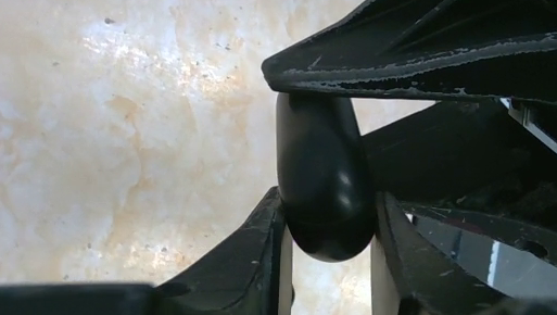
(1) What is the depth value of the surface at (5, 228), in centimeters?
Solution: Around 29.4 centimeters.
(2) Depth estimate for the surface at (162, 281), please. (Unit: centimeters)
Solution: Around 33.6 centimeters.
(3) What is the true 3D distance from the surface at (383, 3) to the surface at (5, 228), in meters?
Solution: Around 0.263 meters.
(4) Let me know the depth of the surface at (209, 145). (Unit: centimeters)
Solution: Around 35.2 centimeters.
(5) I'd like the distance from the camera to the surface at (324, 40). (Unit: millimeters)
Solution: Around 134 millimeters.
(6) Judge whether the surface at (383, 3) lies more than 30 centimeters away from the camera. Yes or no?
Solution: No.
